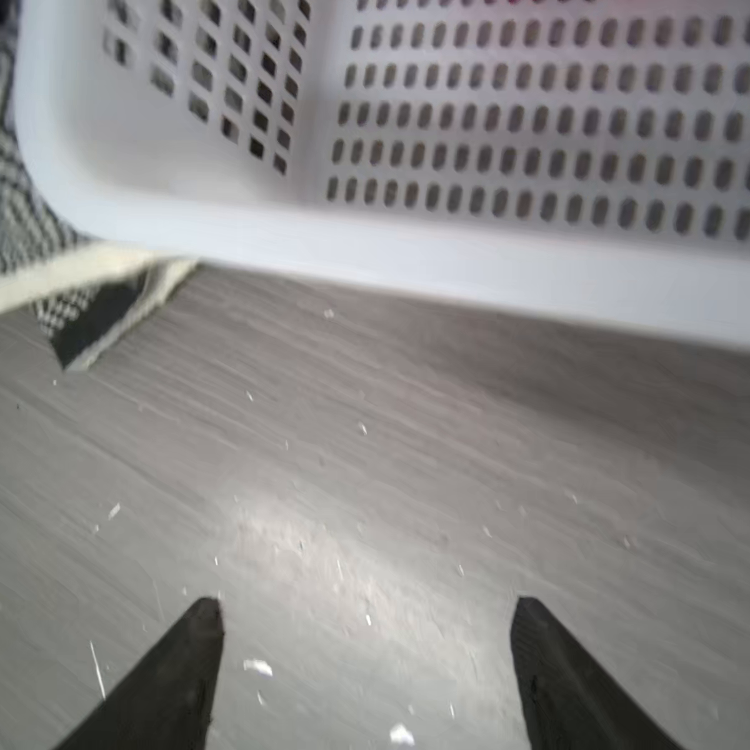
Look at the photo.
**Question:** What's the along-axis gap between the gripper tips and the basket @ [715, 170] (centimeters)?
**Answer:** 10.6

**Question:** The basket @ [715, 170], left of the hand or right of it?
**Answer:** right

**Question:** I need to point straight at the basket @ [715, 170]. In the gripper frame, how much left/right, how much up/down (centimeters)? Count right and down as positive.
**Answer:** [12.0, -8.2]

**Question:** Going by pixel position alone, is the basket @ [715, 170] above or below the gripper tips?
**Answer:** above

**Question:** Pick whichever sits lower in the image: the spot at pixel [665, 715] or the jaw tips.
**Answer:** the spot at pixel [665, 715]

